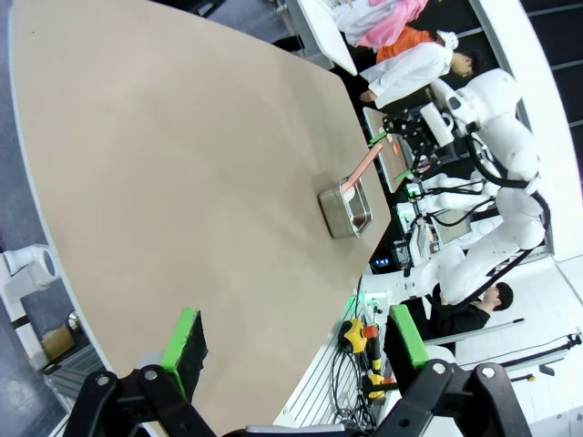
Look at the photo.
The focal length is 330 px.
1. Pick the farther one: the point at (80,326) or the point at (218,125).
For the point at (80,326) versus the point at (218,125), the deeper object is the point at (80,326).
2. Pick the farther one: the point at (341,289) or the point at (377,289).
For the point at (341,289) versus the point at (377,289), the deeper object is the point at (377,289).
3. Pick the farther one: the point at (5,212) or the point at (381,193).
For the point at (5,212) versus the point at (381,193), the deeper object is the point at (381,193).
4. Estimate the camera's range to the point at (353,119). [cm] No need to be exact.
The point at (353,119) is at a depth of 118 centimeters.
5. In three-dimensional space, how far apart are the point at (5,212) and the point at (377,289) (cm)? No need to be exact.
Measured point to point, the point at (5,212) and the point at (377,289) are 133 centimeters apart.
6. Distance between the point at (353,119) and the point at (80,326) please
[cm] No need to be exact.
The point at (80,326) lies at a distance from the point at (353,119) of about 121 centimeters.
